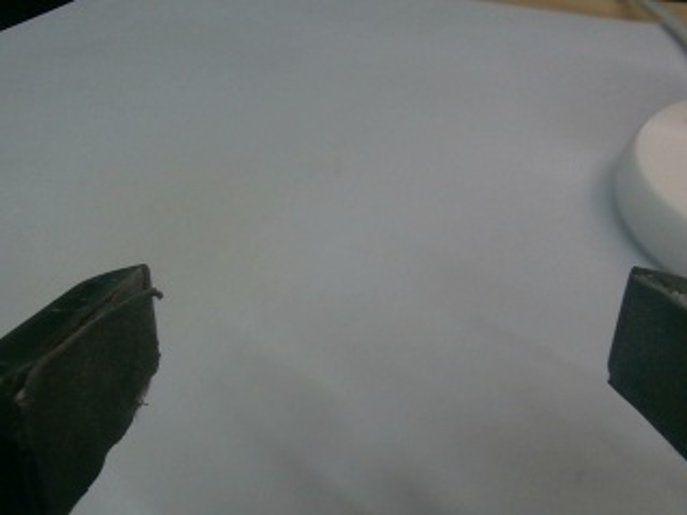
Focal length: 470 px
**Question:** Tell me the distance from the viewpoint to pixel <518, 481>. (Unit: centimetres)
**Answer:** About 14.2 centimetres.

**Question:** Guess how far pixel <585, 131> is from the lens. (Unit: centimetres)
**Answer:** About 25.7 centimetres.

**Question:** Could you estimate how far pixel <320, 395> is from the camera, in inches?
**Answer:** About 6.6 inches.

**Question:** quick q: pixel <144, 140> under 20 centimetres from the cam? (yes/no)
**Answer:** No.

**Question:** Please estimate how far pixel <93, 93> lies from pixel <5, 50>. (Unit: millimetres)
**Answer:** About 173 millimetres.

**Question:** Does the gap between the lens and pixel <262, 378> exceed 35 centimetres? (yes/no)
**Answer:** No.

